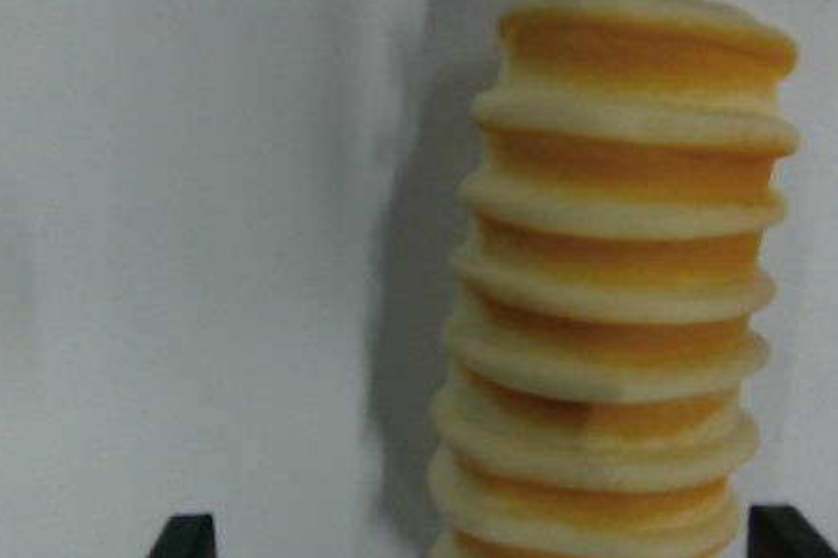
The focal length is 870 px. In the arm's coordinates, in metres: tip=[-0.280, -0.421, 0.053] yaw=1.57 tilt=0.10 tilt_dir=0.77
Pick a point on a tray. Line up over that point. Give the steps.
Tray: pixel (141, 143)
Going straight down, the gripper lands at: (464, 486)
Gap right in the image ≈ -0.065 m
Gap up in the image ≈ 0.068 m
Image right, in the arm's axes = (cos(yaw), sin(yaw)) = (cos(1.57), sin(1.57)) = (0.001, 1.000)
Image up, in the arm's axes = (-sin(yaw), cos(yaw)) = (-1.000, 0.001)
Move = gap right × image right + gap up × image up = -0.065 × (0.001, 1.000) + 0.068 × (-1.000, 0.001) = (-0.068, -0.065) m
New position = tip + move = (-0.280, -0.421) + (-0.068, -0.065) = (-0.348, -0.486) m
Length of the move = √((-0.068)² + (-0.065)²) = 0.094 m
Lined up before moving (within 0.02 m)? 0.094 ≥ 0.02, so no
